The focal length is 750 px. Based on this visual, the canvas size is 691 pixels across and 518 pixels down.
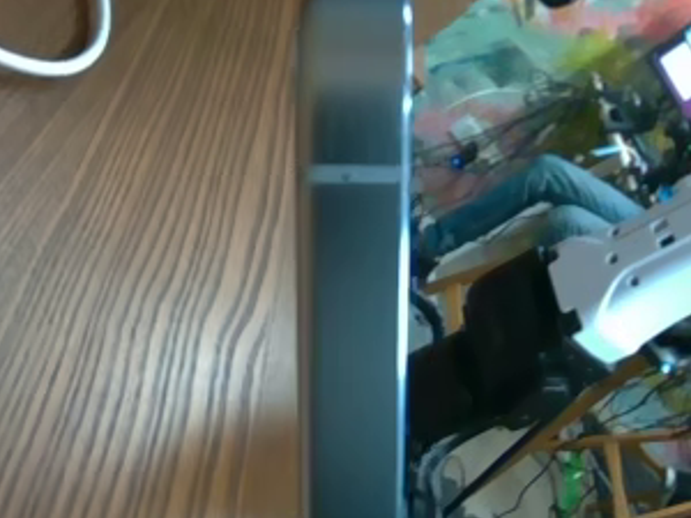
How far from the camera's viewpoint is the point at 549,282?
42.7 cm

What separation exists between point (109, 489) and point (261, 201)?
254 mm

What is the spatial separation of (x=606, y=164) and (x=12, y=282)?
190.2cm

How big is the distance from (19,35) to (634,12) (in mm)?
2285

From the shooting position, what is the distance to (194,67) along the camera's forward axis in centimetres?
54.8

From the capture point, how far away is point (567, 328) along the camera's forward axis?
406 mm

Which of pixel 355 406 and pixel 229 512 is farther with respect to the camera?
pixel 229 512

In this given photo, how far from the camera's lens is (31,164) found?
383 millimetres

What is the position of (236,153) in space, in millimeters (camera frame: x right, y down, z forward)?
(-78, -75, 539)

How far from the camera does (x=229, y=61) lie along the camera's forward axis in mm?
592

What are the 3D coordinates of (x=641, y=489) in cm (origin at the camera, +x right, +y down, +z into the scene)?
(91.5, 71.2, 224.7)

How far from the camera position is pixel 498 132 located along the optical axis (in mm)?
2469

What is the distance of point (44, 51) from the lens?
43.1cm

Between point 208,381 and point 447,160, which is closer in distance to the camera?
point 208,381

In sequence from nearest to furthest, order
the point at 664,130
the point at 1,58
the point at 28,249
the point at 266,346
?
1. the point at 28,249
2. the point at 1,58
3. the point at 266,346
4. the point at 664,130

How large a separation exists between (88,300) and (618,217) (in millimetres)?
1672

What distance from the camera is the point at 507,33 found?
7.821 ft

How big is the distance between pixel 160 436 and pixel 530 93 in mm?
2239

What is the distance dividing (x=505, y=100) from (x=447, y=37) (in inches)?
10.59

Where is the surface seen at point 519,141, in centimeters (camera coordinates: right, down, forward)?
(56.6, -37.9, 244.2)

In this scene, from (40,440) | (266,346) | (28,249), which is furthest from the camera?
(266,346)

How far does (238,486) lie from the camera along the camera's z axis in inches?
15.32

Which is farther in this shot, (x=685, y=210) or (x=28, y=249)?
(x=685, y=210)
